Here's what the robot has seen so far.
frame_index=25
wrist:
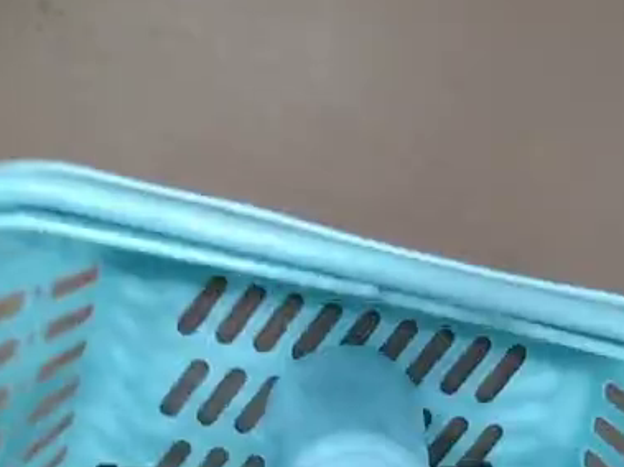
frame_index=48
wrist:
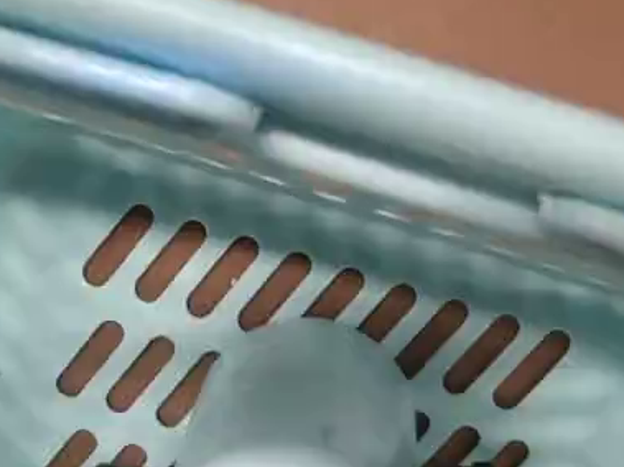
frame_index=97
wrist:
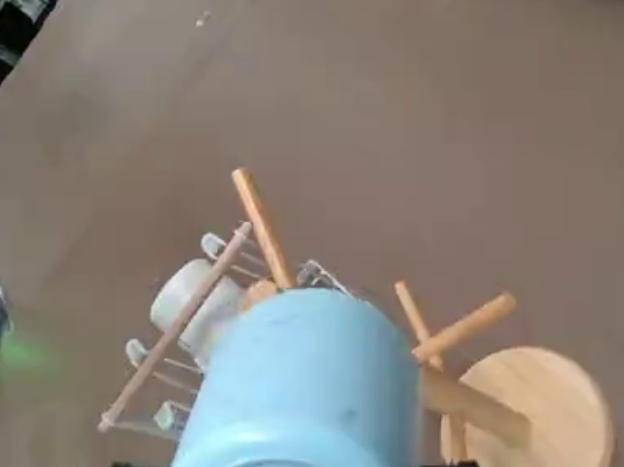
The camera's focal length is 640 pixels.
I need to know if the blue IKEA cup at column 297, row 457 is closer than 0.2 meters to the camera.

Yes.

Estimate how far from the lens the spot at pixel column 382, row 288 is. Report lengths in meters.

Somewhere near 0.691 meters.

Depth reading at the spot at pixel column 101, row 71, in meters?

Depth: 1.376 meters.

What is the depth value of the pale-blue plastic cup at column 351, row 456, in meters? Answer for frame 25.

0.215 meters from the camera.

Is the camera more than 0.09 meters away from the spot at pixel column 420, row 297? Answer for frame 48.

Yes.

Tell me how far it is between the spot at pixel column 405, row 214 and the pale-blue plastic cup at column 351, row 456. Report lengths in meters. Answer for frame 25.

About 0.124 meters.

